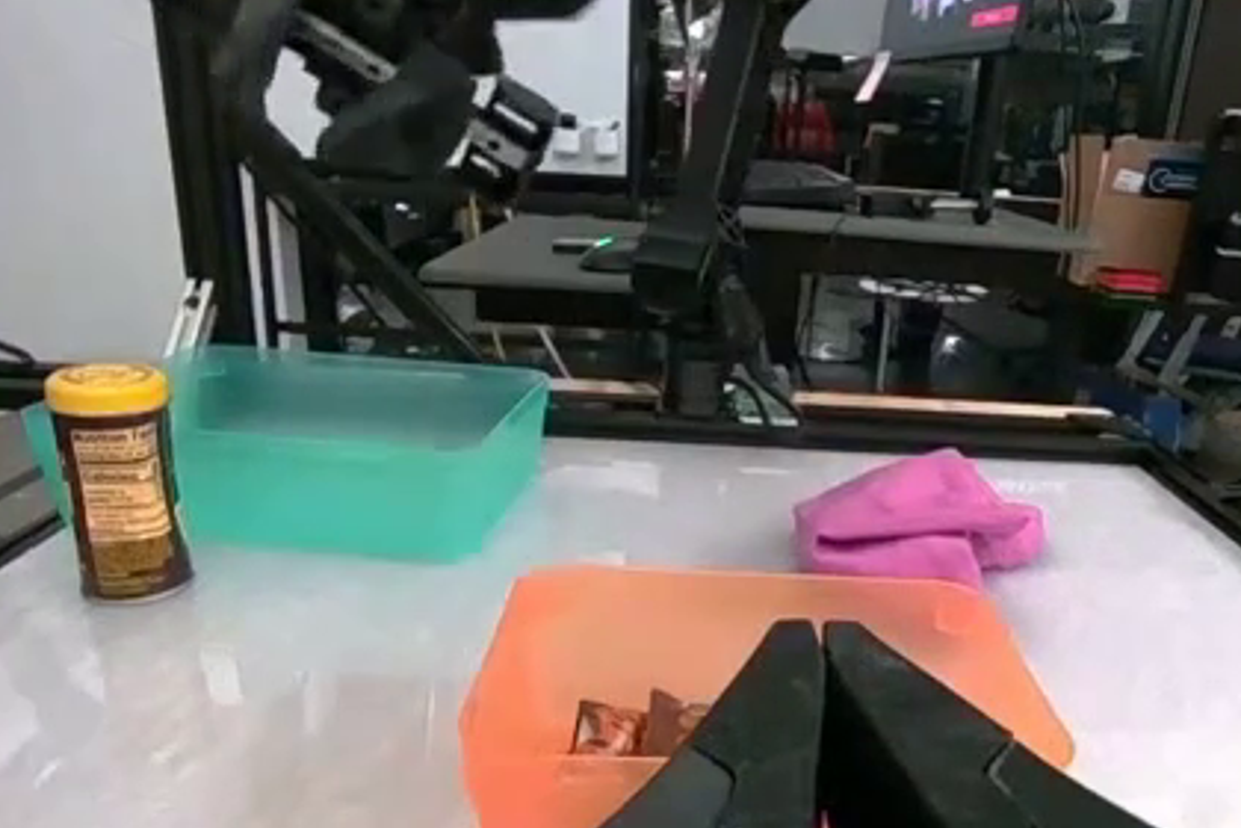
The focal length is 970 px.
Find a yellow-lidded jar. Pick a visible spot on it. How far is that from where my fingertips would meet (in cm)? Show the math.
Where the fingertips would meet: pixel (825, 661), depth ≈ 10.9 cm
Yellow-lidded jar: pixel (104, 394), depth ≈ 41.1 cm
Ahead = object depth - fingertip depth = 41.1 - 10.9 = 30.2 cm
Right of the fingertips ≈ -28.0 cm
Down from the fingertips ≈ -6.2 cm
Total distance = sqrt(ahead^2 + right^2 + down^2) = sqrt(30.2^2 + (-28.0)^2 + (-6.2)^2) = 41.6 cm
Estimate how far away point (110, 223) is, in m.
2.532
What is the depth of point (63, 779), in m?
0.347
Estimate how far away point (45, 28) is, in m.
2.352
